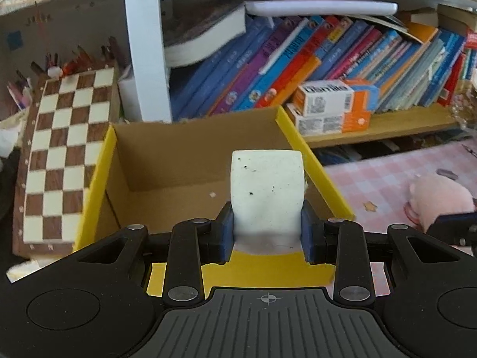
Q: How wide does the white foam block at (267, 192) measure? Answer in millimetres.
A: ~34 mm.
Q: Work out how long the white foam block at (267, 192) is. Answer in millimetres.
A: ~55 mm.
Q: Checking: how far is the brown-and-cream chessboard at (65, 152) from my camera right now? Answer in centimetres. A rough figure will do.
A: ~31 cm.
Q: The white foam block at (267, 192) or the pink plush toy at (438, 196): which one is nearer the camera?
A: The white foam block.
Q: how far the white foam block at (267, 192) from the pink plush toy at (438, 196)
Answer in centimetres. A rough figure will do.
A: ~30 cm.
